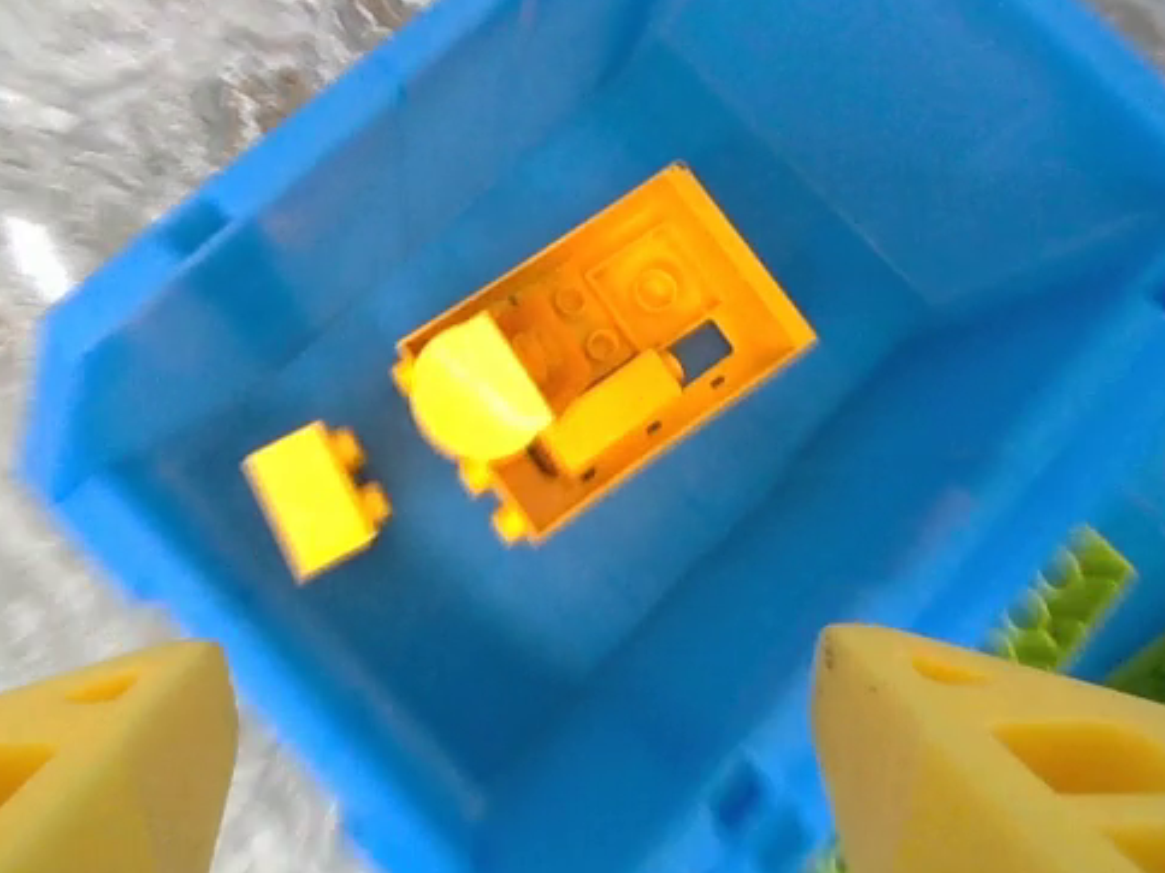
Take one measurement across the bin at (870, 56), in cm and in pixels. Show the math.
True size ≈ 23.8 cm
Edge pixels: (296, 744), (1146, 66)
Size in the image = √((1146 - 296)² + (744 - 66)²) = 1087 px
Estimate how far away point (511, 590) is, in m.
0.271
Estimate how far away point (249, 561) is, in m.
0.265
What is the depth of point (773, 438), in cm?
28.8
